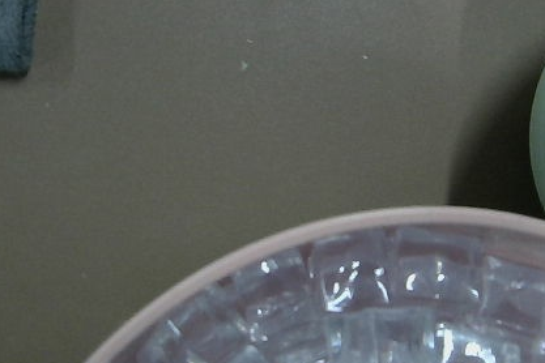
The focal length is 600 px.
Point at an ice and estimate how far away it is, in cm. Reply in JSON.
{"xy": [349, 264], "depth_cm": 16.4}
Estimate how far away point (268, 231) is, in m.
0.227
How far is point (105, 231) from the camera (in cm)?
22.3
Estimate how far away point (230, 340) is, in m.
0.162
